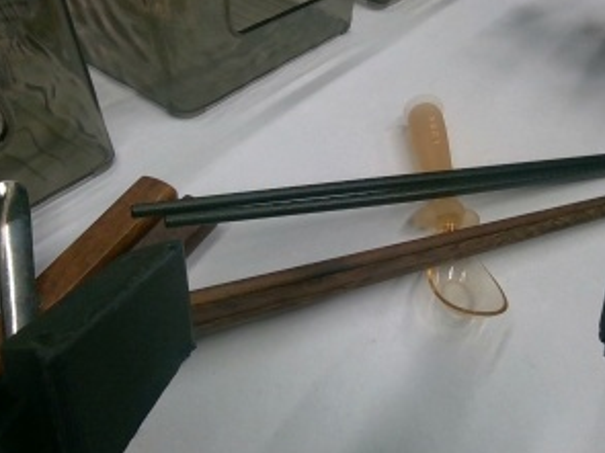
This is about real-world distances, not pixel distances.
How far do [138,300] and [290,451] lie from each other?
81mm

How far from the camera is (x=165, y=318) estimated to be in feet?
0.267

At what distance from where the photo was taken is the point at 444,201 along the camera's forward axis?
182mm

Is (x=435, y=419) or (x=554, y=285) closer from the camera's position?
(x=435, y=419)

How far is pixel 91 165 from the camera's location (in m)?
0.194

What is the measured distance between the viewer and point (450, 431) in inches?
5.27

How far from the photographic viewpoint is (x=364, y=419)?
136mm

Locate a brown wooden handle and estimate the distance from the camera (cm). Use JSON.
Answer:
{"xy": [95, 253], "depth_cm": 15.9}

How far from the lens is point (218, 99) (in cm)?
23.7

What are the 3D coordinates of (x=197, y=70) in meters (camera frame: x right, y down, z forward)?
(-0.048, -0.073, 0.215)

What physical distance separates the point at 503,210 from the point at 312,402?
12.5cm

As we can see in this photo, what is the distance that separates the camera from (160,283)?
0.080 m

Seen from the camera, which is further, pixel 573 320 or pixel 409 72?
pixel 409 72

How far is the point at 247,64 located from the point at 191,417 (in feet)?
0.574

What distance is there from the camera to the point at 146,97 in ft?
0.781

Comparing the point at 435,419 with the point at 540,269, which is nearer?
the point at 435,419

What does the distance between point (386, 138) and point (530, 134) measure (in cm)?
8.6

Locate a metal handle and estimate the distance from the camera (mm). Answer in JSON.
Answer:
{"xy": [13, 253], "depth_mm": 149}

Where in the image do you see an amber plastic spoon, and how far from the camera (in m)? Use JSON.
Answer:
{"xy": [429, 136], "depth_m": 0.208}

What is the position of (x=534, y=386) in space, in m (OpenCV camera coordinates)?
(0.079, 0.055, 0.143)
